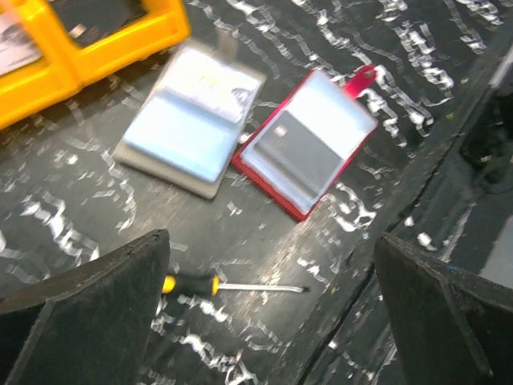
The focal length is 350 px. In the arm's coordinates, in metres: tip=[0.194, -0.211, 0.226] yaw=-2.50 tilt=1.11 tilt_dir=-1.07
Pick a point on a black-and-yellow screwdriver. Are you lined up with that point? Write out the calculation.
Black-and-yellow screwdriver: pixel (186, 285)
Spot straight below the gripper: (214, 256)
Error right in the picture ≈ -0.027 m
Error up in the picture ≈ -0.027 m
Picture right, in the arm's axes = (cos(yaw), sin(yaw)) = (cos(-2.50), sin(-2.50)) = (-0.801, -0.598)
Picture up, in the arm's axes = (-sin(yaw), cos(yaw)) = (0.598, -0.801)
Move = error right * picture right + error up * picture up = -0.027 * (-0.801, -0.598) + (-0.027) * (0.598, -0.801) = (0.005, 0.038) m
Target = tip + move = (0.194, -0.211) + (0.005, 0.038) = (0.199, -0.173) m
Distance to move = sqrt(0.005^2 + 0.038^2) = 0.038 m
Lined up (within 0.02 m)? 0.038 >= 0.02, so no
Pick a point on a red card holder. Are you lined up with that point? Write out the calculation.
Red card holder: pixel (363, 78)
Spot straight below the gripper: (214, 256)
Error right in the picture ≈ 0.165 m
Error up in the picture ≈ 0.211 m
Picture right, in the arm's axes = (cos(yaw), sin(yaw)) = (cos(-2.50), sin(-2.50)) = (-0.801, -0.598)
Picture up, in the arm's axes = (-sin(yaw), cos(yaw)) = (0.598, -0.801)
Move = error right * picture right + error up * picture up = 0.165 * (-0.801, -0.598) + 0.211 * (0.598, -0.801) = (-0.006, -0.268) m
Target = tip + move = (0.194, -0.211) + (-0.006, -0.268) = (0.188, -0.479) m
Distance to move = sqrt((-0.006)^2 + (-0.268)^2) = 0.268 m
Lined up (within 0.02 m)? 0.268 >= 0.02, so no
